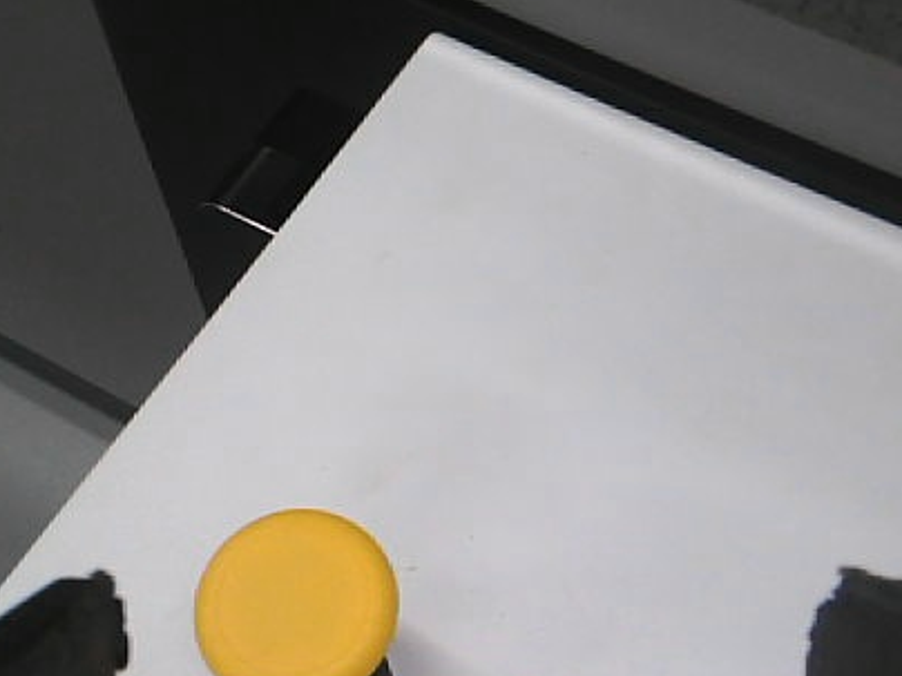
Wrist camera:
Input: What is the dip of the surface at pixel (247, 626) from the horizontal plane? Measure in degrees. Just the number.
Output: 13
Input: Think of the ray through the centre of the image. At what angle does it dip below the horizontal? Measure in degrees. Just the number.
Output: 56
